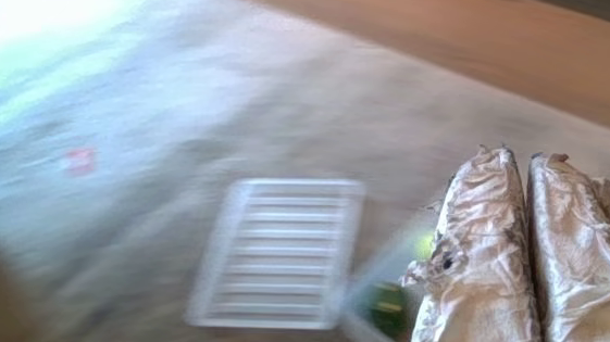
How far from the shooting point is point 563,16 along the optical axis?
1405 millimetres

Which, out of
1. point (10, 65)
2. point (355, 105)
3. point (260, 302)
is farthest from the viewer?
point (10, 65)

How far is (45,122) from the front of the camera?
1394 millimetres

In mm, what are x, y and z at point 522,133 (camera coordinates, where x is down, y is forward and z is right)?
(-66, 1160, 370)

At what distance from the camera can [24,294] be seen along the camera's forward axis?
109.2 cm

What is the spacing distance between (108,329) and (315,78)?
0.596 metres

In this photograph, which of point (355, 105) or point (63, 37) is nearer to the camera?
point (355, 105)

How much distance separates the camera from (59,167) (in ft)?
4.233

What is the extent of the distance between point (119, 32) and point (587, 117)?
982 millimetres

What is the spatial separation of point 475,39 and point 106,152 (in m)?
0.715

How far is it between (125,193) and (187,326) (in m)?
0.308

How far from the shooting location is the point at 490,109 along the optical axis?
121.9 centimetres

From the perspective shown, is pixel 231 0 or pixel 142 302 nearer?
pixel 142 302

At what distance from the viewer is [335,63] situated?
1394 mm

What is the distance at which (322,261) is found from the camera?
1027 millimetres

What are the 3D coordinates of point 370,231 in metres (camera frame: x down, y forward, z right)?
(0.092, 1.056, 0.100)

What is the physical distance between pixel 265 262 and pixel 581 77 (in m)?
0.674

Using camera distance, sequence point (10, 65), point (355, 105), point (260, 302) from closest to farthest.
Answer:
1. point (260, 302)
2. point (355, 105)
3. point (10, 65)

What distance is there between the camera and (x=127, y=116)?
136.6cm

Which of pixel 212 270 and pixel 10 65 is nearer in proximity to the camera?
pixel 212 270

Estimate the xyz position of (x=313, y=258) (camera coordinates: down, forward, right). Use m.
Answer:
(0.129, 1.034, 0.016)

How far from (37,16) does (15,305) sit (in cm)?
82.1

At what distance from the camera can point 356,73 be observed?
135.9cm
